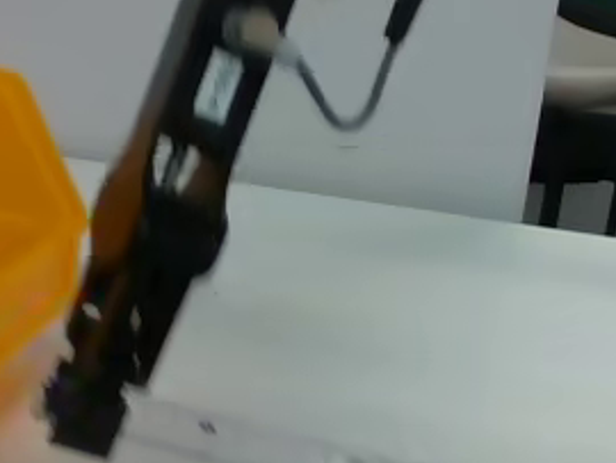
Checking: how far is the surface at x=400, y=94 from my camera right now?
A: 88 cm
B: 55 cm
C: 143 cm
A: 88 cm
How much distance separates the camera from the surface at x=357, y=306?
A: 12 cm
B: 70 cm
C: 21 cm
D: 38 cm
B: 70 cm
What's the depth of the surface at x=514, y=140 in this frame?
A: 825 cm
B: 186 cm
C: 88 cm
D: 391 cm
C: 88 cm
